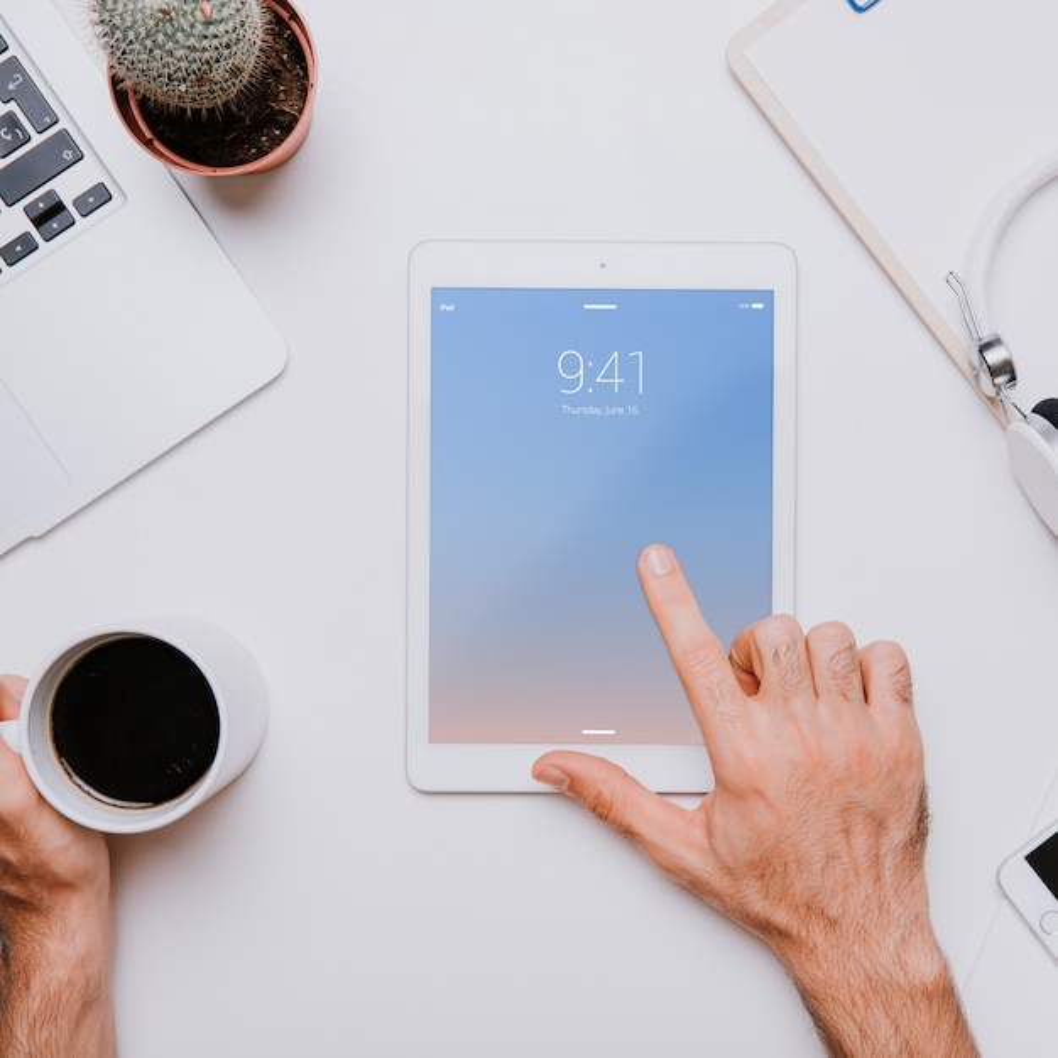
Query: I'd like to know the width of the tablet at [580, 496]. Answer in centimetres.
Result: Maybe 17 centimetres.
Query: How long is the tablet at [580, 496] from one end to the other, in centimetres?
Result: around 24 centimetres
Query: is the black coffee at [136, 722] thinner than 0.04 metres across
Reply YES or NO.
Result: NO.
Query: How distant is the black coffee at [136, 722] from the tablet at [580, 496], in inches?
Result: Just about 8 inches.
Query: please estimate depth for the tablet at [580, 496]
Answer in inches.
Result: That's 26 inches.
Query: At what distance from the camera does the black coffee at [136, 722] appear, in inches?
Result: Roughly 24 inches from the viewpoint.
